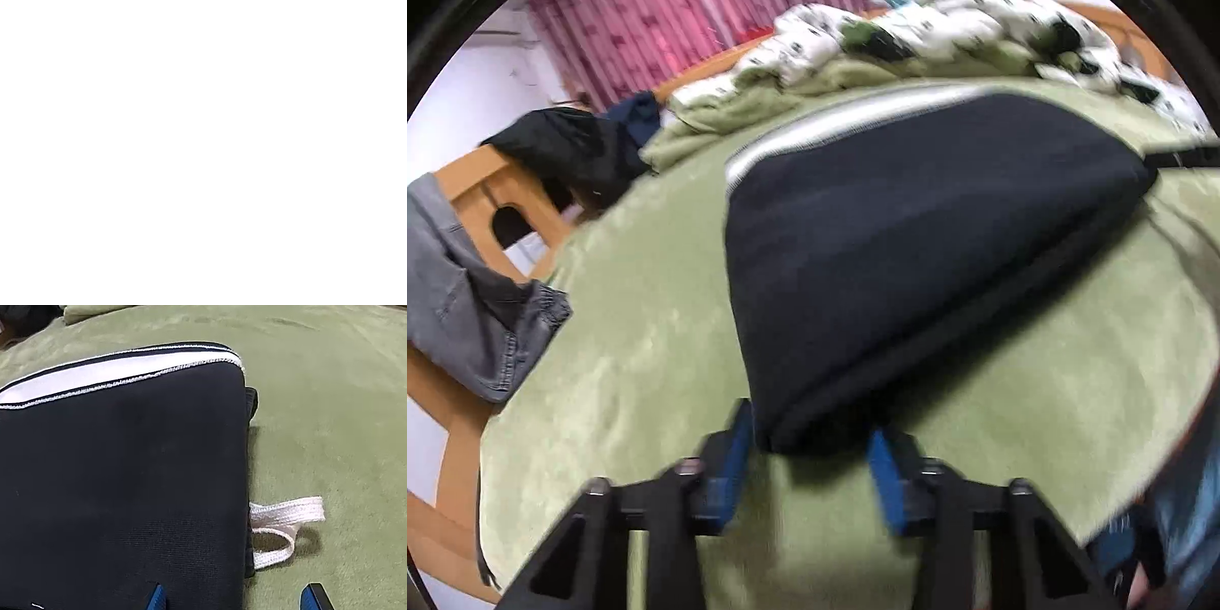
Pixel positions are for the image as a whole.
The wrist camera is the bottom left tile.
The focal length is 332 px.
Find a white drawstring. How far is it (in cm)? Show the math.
Pixel: (283, 524)
Edge pixels: (286, 502), (290, 557)
Span in pixels = √((290 − 286)² + (557 − 502)²) = 55 px
Physical span ≈ 3.0 cm
Depth = focal length × physical span / span in pixels = 332 × 3.0 / 55 = 18.1 cm
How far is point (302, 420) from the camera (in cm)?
26.5
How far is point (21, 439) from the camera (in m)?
0.223
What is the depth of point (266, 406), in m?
0.284
